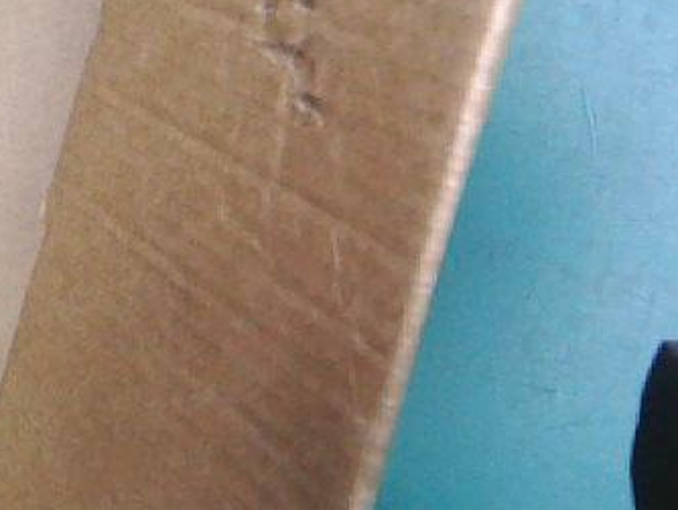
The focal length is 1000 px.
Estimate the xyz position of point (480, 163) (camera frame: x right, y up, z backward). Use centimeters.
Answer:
(3.2, 2.1, -22.9)

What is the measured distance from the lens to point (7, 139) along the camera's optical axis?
23.2cm

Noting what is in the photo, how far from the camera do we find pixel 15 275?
23.8cm

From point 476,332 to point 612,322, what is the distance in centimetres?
3.0

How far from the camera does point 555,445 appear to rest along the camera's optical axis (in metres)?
0.239

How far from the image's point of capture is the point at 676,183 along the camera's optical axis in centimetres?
22.7

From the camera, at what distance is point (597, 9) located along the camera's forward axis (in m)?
0.221

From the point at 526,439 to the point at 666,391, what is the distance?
0.124 metres

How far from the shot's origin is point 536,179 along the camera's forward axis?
0.751ft

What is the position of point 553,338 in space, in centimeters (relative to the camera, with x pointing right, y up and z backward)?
(4.8, -1.8, -23.5)

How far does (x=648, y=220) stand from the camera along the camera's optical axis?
229 millimetres

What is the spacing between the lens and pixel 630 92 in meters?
0.224
